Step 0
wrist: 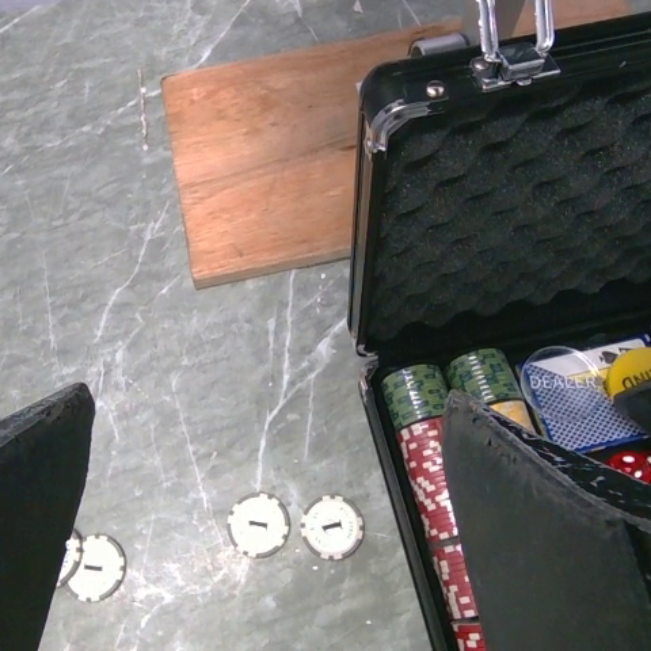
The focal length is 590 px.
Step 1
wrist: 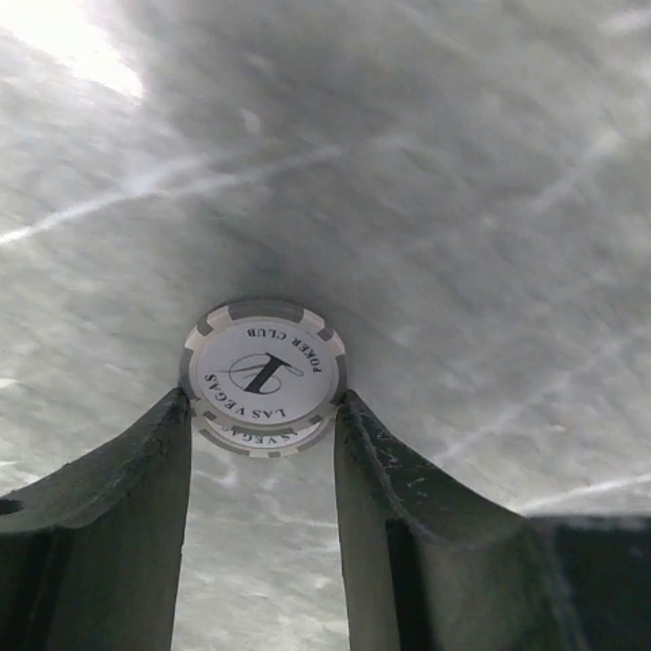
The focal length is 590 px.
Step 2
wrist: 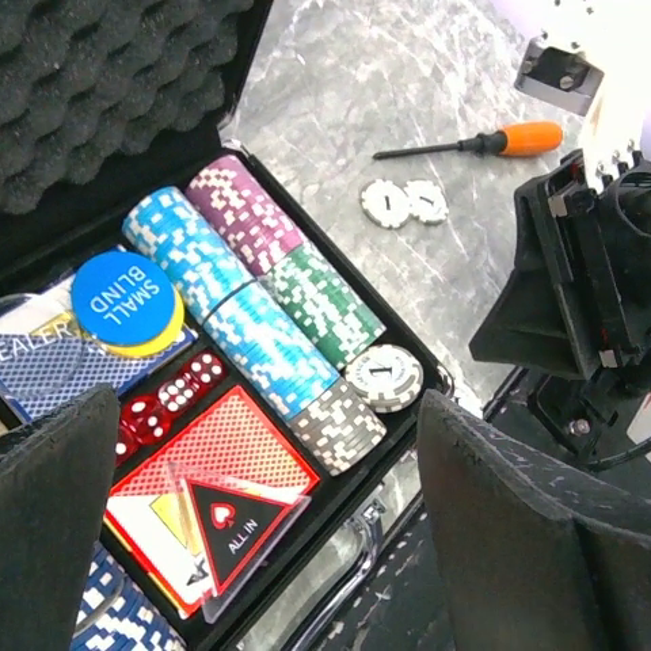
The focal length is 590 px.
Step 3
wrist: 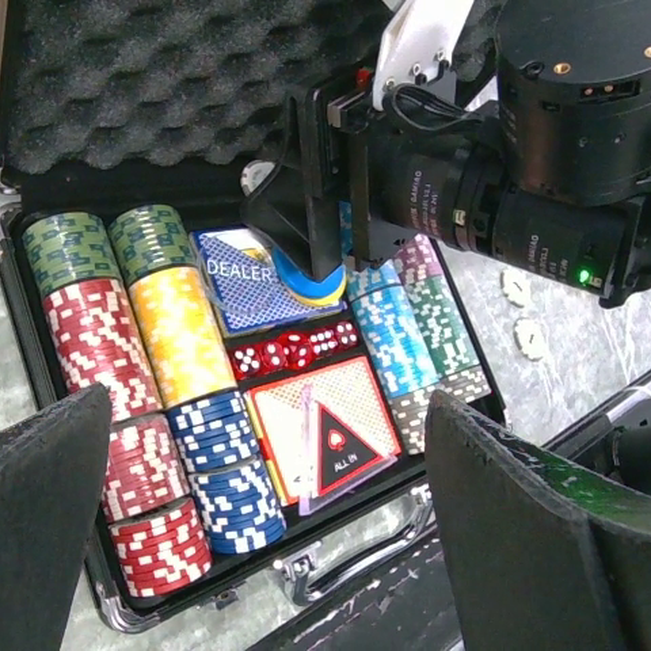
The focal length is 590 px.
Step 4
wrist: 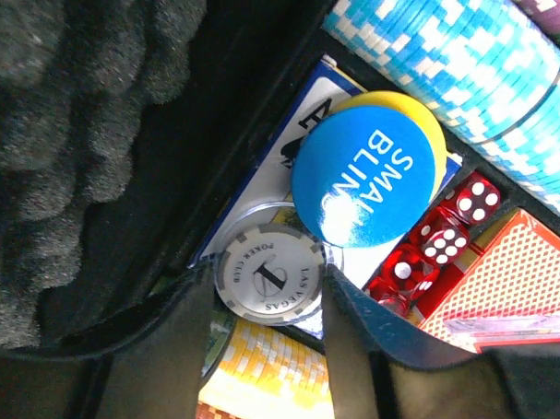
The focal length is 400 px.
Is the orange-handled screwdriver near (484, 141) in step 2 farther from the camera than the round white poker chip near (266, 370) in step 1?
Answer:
yes
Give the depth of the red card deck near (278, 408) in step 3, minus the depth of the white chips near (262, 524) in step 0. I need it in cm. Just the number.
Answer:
-5.0
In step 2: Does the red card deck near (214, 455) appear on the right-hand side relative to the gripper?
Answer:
no
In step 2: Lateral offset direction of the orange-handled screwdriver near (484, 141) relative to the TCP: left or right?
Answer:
right
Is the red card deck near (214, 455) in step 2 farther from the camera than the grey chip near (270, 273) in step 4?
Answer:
yes
